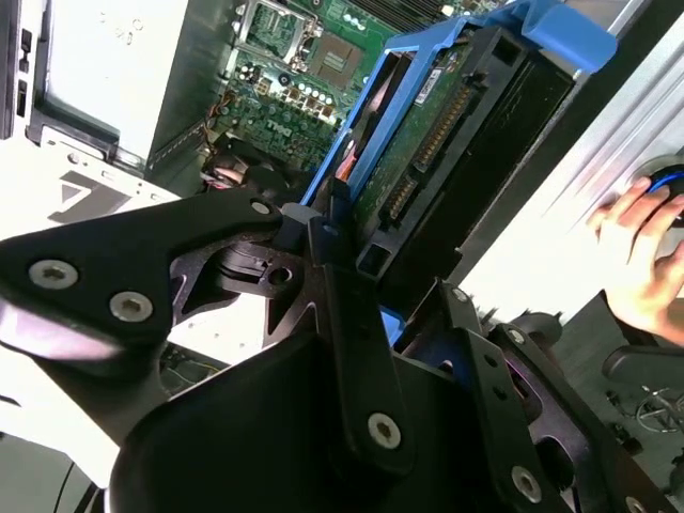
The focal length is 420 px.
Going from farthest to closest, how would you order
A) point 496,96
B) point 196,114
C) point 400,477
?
1. point 196,114
2. point 496,96
3. point 400,477

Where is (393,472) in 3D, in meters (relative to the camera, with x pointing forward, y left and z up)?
(0.061, -0.008, -0.031)

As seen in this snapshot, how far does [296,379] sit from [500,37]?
9.7 cm

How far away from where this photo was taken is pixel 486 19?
118 mm

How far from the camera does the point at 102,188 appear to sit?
17.31 inches

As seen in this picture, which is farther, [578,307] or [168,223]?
[578,307]

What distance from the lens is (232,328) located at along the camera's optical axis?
61.8 cm

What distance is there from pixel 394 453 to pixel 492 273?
1.664 ft

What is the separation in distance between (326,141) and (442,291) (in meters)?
0.345

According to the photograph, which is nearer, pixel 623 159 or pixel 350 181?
pixel 350 181

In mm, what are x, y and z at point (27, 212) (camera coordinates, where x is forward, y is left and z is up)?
(537, 402, 54)

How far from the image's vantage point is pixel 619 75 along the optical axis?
0.820 feet

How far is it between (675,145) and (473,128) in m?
0.458

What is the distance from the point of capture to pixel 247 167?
1.224ft

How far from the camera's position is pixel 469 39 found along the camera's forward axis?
0.123 m

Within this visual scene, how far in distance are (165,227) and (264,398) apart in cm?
4.3

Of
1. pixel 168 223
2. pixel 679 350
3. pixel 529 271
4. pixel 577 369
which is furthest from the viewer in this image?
pixel 577 369

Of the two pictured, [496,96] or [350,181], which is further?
[350,181]

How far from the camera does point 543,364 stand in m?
0.114

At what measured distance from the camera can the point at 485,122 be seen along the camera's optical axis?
11.4 cm

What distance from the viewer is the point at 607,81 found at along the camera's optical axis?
9.93 inches

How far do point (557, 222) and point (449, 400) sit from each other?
0.472m

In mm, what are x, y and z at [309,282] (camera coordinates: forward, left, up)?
(103, 8, -7)
